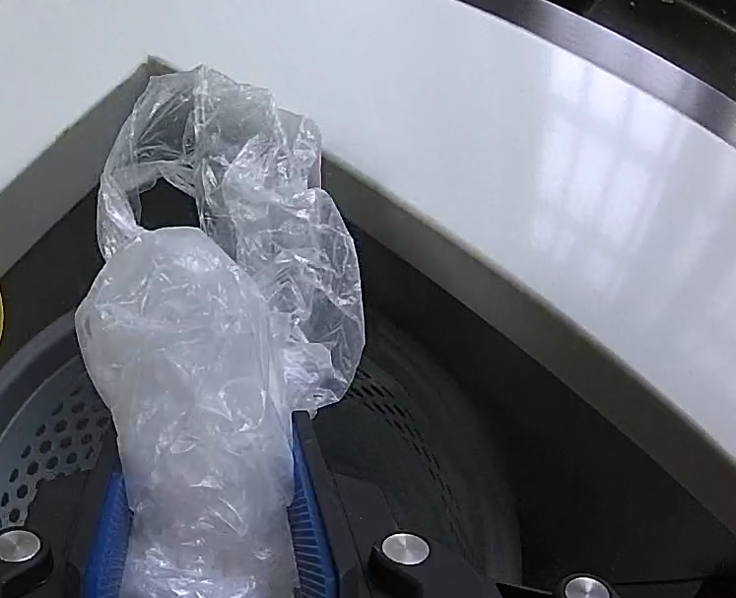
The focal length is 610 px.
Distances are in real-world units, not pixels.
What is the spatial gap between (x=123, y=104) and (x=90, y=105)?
1.6 cm

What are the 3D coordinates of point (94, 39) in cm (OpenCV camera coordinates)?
(-12.6, -12.8, 25.3)

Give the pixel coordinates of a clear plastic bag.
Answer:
(216, 411)

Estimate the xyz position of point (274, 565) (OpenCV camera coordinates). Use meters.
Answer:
(-0.014, 0.046, 0.097)

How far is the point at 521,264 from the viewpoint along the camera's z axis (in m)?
0.172

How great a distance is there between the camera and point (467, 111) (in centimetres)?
19.9

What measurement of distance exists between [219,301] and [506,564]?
15.7 cm

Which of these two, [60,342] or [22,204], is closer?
[22,204]

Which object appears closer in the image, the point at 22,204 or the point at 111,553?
the point at 111,553

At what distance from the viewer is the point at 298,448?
103 millimetres

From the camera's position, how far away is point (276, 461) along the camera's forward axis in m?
0.099

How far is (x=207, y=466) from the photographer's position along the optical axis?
3.69 inches

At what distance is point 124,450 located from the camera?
9.3cm

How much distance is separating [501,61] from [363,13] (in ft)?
0.205

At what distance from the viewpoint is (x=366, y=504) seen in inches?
3.67

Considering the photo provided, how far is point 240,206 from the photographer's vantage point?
0.420 feet

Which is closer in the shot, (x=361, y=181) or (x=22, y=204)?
(x=361, y=181)

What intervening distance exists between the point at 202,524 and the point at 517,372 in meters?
0.172
